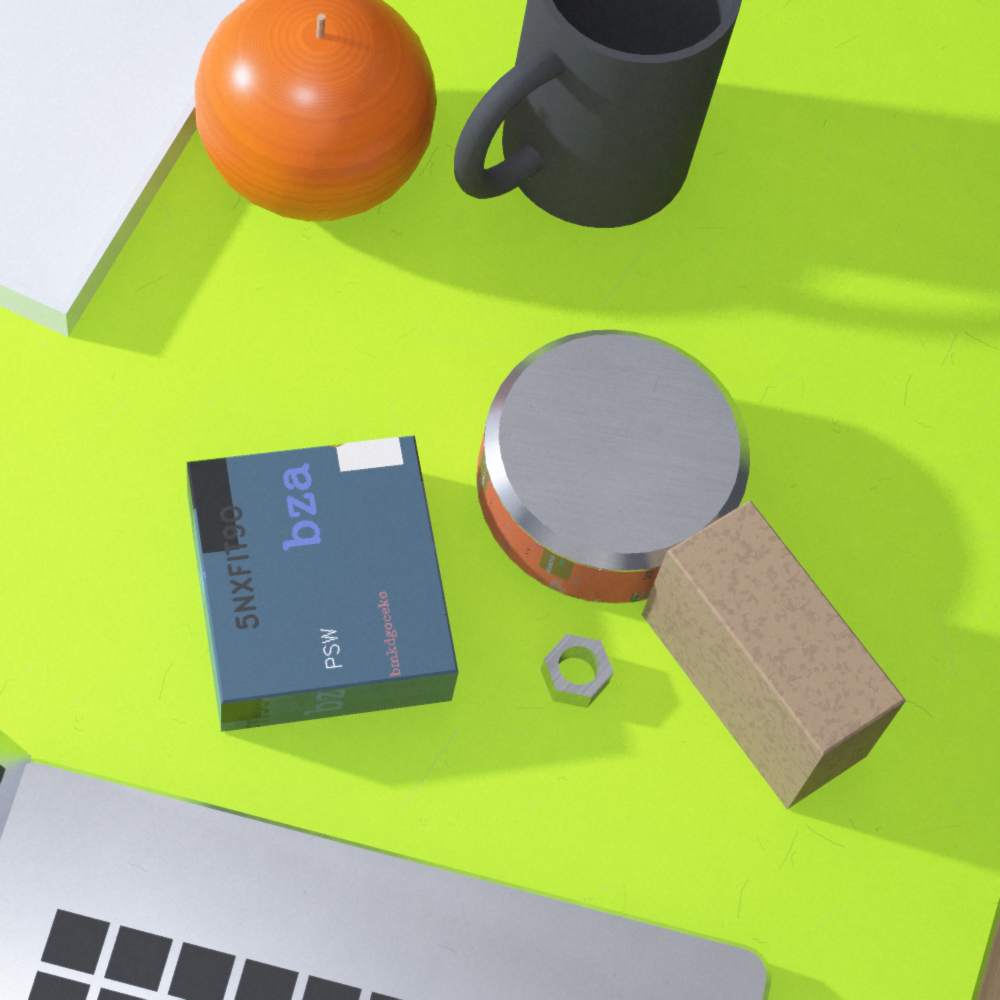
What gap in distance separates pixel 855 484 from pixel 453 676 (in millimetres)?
160

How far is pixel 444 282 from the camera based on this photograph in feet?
2.825

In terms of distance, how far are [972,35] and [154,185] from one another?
30.3 centimetres

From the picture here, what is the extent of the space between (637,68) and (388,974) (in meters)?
0.286

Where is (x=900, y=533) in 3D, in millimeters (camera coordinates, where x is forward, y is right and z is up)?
(839, 132, -11)

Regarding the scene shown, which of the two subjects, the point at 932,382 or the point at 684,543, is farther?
the point at 932,382

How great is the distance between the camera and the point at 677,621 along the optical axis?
0.792 meters

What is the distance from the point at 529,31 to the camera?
81.6cm

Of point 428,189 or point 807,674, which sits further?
point 428,189

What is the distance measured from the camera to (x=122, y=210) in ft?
2.763

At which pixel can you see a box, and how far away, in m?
(770, 654), 0.759 m

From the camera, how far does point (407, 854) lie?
0.775 meters

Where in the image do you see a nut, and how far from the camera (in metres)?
(583, 652), 0.803 metres

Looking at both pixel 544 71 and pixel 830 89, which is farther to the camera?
pixel 830 89

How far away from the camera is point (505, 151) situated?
881mm

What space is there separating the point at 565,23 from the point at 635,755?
22.9 centimetres

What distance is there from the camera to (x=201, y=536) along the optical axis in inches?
30.86

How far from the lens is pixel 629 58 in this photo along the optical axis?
2.584ft

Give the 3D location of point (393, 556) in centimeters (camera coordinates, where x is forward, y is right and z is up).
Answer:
(78.8, -3.3, -1.7)
